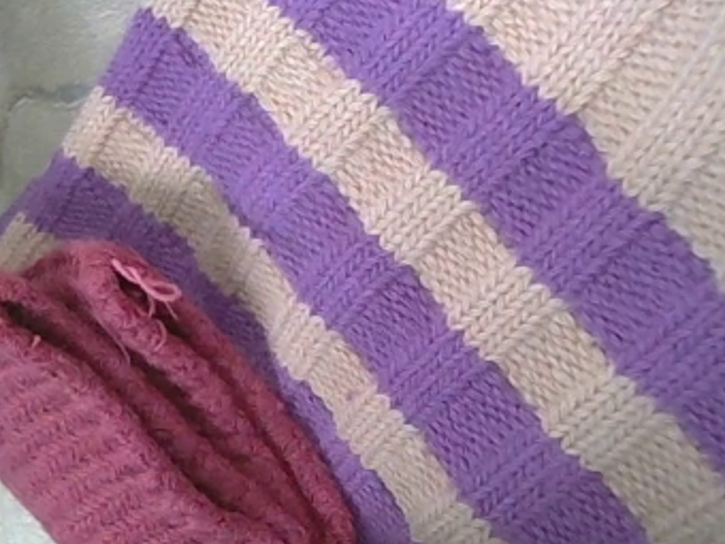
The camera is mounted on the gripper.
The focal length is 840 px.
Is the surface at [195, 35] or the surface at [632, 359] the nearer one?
the surface at [632, 359]
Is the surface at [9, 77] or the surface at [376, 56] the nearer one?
the surface at [376, 56]
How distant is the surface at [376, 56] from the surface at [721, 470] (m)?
0.048 meters
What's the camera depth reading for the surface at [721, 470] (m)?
0.070 meters
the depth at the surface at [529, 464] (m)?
0.077 meters
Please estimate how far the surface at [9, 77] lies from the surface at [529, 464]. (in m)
0.098 meters
